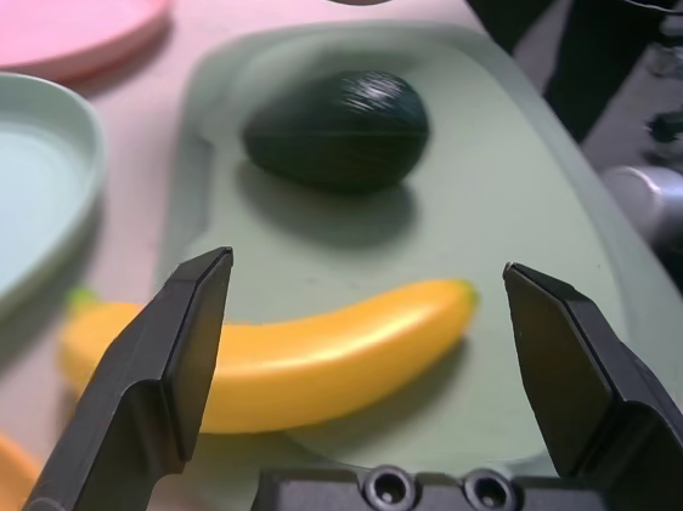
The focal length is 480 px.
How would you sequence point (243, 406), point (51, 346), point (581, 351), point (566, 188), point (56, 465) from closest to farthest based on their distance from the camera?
point (56, 465) → point (581, 351) → point (243, 406) → point (51, 346) → point (566, 188)

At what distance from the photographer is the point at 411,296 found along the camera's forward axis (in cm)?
16.6

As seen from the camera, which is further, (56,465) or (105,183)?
(105,183)

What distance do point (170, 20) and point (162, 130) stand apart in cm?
14.2

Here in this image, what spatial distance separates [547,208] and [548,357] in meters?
0.15

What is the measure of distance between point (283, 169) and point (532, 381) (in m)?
0.15

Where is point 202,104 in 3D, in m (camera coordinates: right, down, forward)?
(-0.084, -0.091, 0.286)

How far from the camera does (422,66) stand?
31.4 centimetres

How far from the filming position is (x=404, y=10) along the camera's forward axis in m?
0.37

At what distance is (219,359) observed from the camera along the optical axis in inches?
5.64

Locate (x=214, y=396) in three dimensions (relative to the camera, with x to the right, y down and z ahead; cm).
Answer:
(-3.7, 4.1, 13.9)

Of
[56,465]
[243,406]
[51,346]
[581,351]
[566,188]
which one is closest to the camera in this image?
[56,465]

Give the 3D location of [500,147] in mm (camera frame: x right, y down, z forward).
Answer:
(85, -59, 260)

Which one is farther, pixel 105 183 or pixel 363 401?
pixel 105 183

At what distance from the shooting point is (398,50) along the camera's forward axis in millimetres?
328

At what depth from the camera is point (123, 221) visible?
0.739 ft

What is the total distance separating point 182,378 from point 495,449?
0.380ft

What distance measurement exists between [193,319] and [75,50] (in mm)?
269

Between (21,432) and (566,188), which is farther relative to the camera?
(566,188)

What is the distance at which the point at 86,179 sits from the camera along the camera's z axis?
22.9 cm

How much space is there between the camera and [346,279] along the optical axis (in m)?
0.20

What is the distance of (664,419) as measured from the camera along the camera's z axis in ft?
0.24

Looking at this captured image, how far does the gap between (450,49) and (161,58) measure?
0.650 ft
